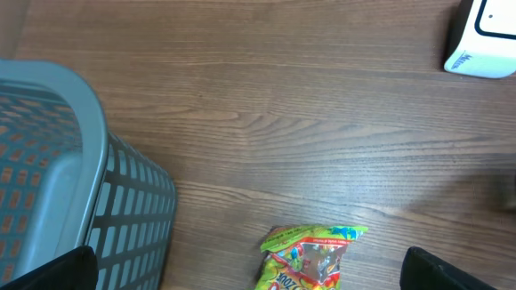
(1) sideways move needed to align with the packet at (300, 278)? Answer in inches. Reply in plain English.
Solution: The left-right offset of the packet at (300, 278) with respect to the end effector is 3 inches right.
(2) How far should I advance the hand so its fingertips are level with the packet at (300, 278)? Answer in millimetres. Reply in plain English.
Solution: The approach depth from the fingertips to the packet at (300, 278) is about 207 millimetres.
